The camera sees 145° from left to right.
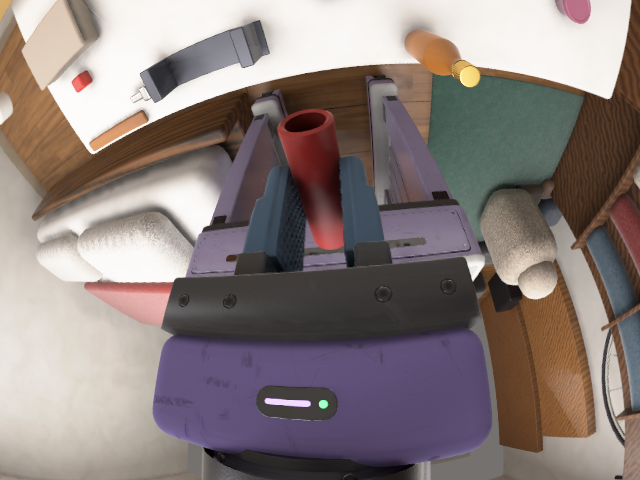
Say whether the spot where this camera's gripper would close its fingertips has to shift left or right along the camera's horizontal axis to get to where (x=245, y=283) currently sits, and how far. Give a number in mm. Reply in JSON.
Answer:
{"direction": "left", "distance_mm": 23}

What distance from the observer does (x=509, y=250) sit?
1.188 metres

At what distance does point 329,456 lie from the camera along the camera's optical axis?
1.60 inches

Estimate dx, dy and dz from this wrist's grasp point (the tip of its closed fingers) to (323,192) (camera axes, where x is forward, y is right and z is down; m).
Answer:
(-0.014, 0.001, 0.005)

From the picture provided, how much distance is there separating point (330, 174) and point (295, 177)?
0.64 inches

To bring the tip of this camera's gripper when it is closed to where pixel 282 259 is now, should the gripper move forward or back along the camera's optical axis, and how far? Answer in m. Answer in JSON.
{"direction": "back", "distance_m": 0.038}

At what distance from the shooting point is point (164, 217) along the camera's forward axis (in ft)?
2.859

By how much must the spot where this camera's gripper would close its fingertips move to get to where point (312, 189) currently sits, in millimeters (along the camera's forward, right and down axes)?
(-16, -4, 3)

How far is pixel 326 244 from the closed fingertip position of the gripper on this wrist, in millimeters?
35

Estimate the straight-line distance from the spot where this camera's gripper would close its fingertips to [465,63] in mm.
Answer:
215

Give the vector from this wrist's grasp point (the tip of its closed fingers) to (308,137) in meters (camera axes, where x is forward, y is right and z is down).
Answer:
(-0.038, -0.005, -0.013)

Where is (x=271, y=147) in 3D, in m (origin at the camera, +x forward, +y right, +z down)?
(0.923, -0.188, -0.359)

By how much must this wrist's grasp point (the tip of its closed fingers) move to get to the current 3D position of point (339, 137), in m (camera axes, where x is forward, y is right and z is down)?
(1.079, 0.099, -0.495)

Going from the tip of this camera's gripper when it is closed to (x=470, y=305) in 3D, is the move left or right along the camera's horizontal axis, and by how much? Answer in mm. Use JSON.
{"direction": "right", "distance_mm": 38}

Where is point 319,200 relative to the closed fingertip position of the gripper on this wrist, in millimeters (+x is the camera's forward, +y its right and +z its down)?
(-10, -1, 8)

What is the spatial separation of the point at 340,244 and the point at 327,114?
7.7 cm

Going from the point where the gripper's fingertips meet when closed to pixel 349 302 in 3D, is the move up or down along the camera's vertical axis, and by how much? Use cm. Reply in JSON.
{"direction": "down", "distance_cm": 4.2}

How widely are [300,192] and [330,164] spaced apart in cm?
2.3

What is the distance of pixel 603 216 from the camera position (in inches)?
29.18

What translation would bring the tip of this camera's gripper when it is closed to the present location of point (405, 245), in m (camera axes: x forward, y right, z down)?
(0.268, 0.139, 0.035)
